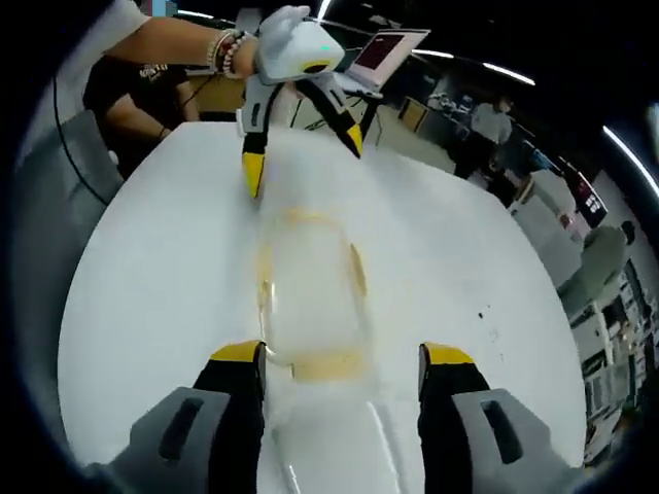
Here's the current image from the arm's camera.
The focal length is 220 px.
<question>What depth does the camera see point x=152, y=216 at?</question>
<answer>212 mm</answer>
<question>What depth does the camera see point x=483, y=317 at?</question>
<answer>282 mm</answer>
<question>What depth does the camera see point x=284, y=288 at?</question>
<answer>219 mm</answer>
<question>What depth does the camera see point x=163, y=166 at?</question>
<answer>273 mm</answer>
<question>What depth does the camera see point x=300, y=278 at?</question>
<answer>233 mm</answer>
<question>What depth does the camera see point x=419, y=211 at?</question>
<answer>410 mm</answer>
